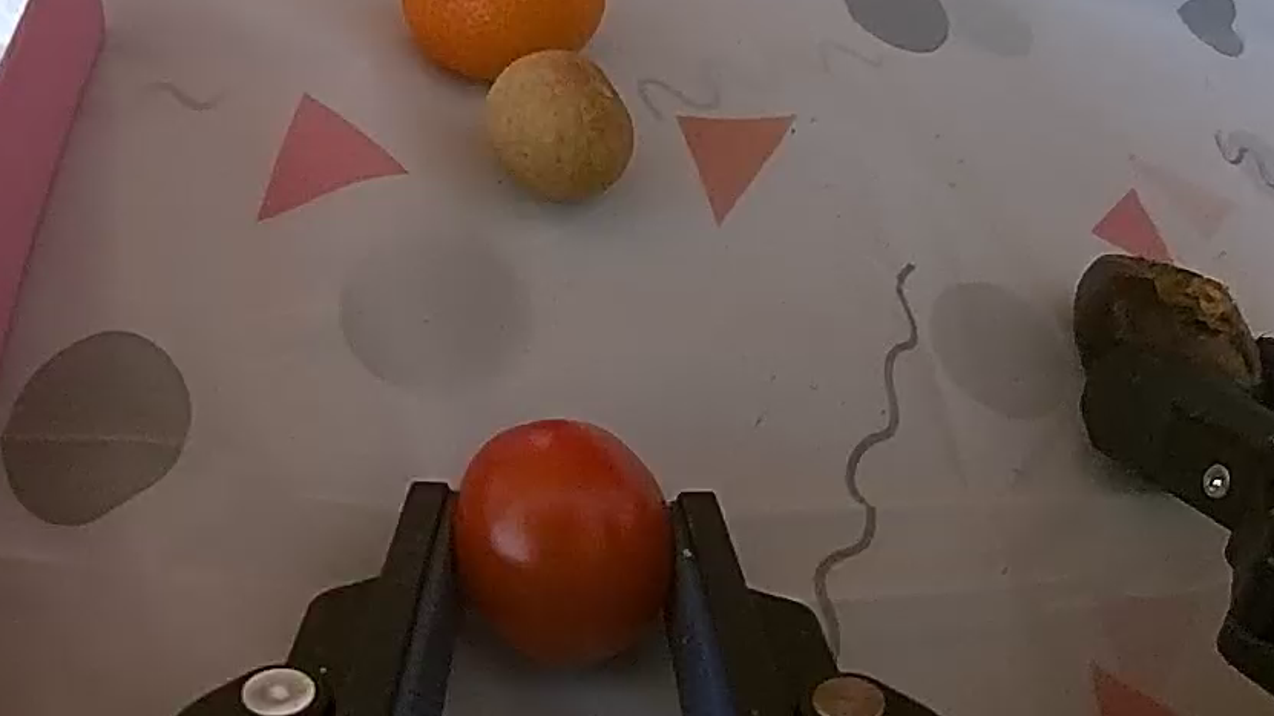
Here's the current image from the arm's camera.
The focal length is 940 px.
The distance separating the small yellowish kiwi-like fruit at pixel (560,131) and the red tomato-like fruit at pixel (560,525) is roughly 7.1 cm.
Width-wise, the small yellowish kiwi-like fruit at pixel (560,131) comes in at 2.3 cm.
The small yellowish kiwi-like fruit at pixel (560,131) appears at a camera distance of 15.3 cm.
